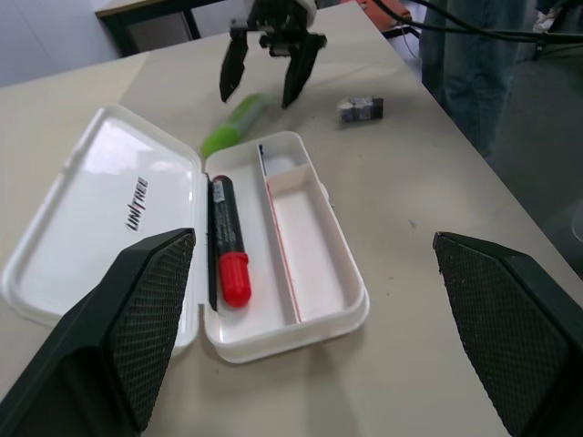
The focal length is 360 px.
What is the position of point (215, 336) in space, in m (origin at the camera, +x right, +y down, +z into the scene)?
(-0.042, 0.064, 0.199)

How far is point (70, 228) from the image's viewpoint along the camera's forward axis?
0.180m

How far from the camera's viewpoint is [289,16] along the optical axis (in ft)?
1.091

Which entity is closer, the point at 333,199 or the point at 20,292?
the point at 20,292

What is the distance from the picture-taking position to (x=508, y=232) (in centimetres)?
22.0

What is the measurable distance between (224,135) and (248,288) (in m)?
0.201

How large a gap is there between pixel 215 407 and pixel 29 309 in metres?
0.096

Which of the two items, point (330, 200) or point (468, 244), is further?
point (330, 200)

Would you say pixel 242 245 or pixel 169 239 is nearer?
pixel 169 239

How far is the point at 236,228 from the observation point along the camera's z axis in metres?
0.257

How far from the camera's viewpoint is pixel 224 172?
32.9 cm

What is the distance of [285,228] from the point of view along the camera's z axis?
0.852 ft

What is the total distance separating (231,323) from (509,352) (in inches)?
6.50

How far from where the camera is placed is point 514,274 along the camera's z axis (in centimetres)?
6.9

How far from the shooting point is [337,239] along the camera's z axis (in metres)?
0.236

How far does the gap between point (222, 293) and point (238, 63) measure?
26.2 centimetres

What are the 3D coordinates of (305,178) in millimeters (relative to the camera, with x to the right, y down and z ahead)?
(11, -34, 293)

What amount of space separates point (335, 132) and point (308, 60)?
0.252 feet

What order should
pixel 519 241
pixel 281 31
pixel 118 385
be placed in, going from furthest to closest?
pixel 281 31 > pixel 519 241 > pixel 118 385

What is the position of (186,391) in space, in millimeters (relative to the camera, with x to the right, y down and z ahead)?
(-55, 90, 188)

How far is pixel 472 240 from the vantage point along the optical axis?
0.090 meters

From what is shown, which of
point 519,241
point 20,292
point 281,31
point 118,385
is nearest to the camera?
point 118,385

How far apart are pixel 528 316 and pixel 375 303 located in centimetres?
14.2
